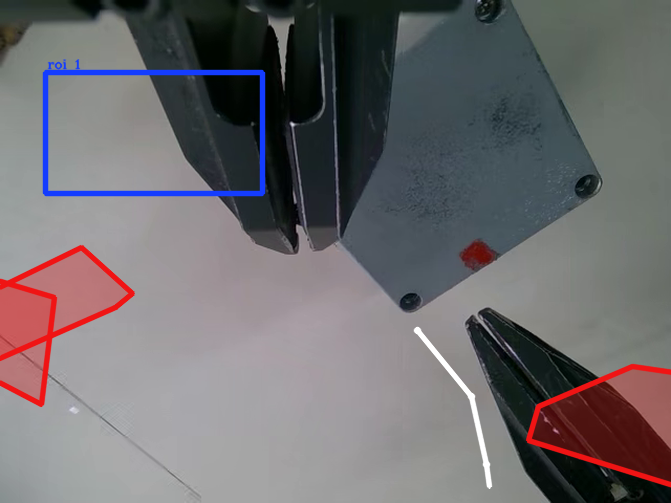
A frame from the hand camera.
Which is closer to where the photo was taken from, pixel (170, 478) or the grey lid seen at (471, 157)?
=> The grey lid seen at (471, 157).
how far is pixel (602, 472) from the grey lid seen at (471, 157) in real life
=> Roughly 0.092 m.
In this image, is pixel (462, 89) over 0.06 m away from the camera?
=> Yes.
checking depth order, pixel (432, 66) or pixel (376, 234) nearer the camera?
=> Pixel (432, 66).
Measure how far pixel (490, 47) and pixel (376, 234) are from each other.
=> Roughly 0.061 m.
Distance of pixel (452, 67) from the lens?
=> Roughly 0.110 m.
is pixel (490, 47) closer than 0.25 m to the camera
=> Yes.
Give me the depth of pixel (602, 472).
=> Roughly 0.107 m.
